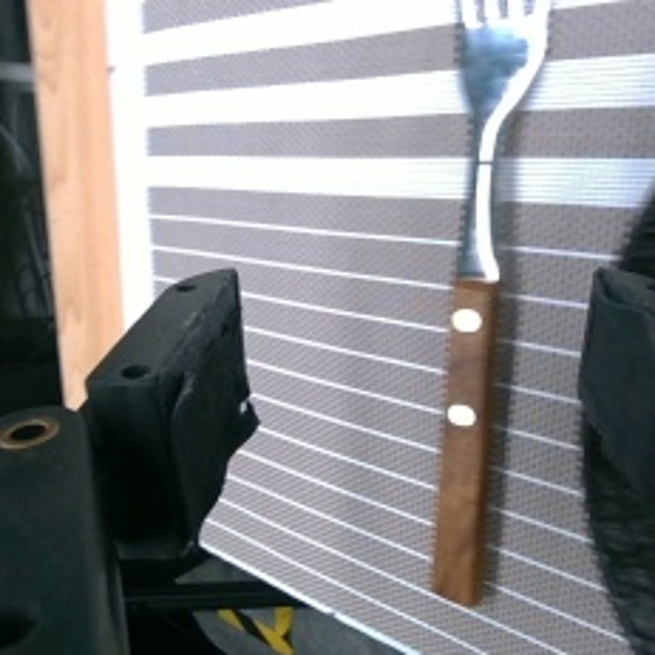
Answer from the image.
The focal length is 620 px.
If the photo were read like a map with north at the top, which of the wooden handle at pixel 460,545 or the fork at pixel 506,29 would be further north?
Options: the fork | the wooden handle
the fork
When handing tools across in bottom-to-top image order, which of the fork at pixel 506,29 or the wooden handle at pixel 460,545 passes over last?
Options: the wooden handle | the fork
the fork
If this photo were placed immediately to the right of another photo, would the fork at pixel 506,29 be closer to the join than to this photo's outer edge?
Options: yes | no
no
